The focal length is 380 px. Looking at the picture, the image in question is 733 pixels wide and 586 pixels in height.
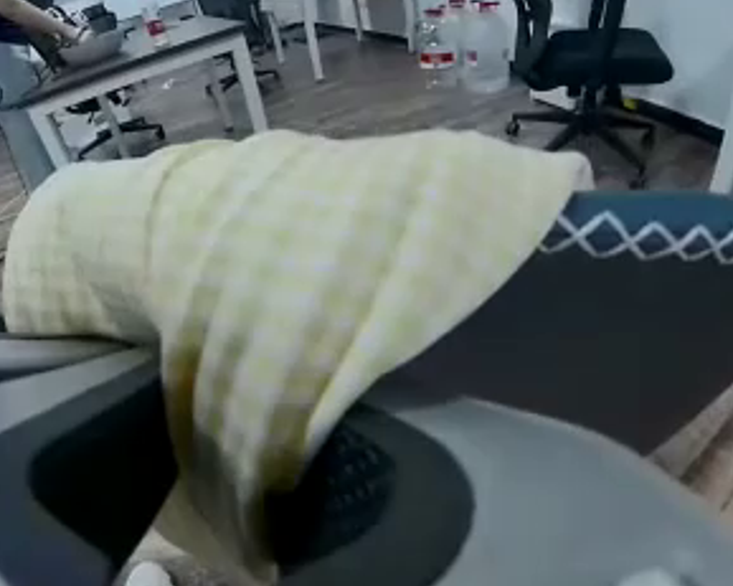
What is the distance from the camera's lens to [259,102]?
1103 mm

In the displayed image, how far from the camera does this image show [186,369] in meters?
0.090

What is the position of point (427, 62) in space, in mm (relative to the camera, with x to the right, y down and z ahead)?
(431, -1289, 2040)

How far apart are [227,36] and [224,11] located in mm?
2056

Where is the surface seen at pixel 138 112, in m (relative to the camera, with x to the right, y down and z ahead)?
(-1.828, -1.418, 2.508)

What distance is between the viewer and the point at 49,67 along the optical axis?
3.120 ft

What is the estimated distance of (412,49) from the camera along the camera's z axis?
8.839 ft

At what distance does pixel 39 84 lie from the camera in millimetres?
849

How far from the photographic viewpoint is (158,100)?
2687 mm

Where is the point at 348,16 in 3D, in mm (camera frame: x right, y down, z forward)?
(-8, -2756, 3314)

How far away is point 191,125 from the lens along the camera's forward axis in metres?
2.192

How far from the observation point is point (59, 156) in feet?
2.880

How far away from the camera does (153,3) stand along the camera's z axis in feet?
2.834
